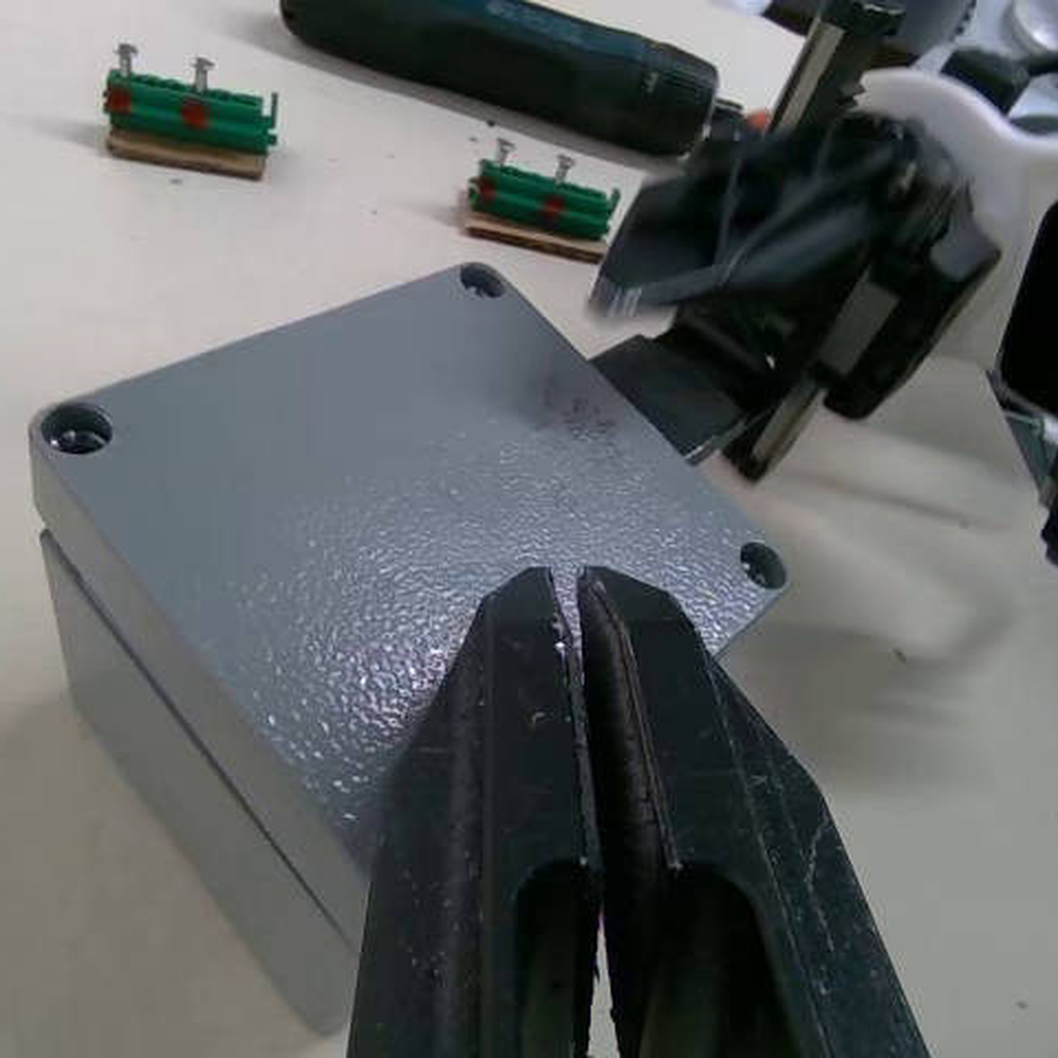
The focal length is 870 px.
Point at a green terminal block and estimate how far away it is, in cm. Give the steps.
Location: (146, 104)
Edge pixels: (107, 84), (276, 116)
Apparent size = sqrt((276 - 107)**2 + (116 - 84)**2) = 172 px
True size ~ 4.6 cm
Distance = focal length * true size / apparent size = 870 * 4.6 / 172 = 23.3 cm
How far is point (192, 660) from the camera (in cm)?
9.2
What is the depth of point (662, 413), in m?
0.159
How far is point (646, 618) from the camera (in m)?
0.085
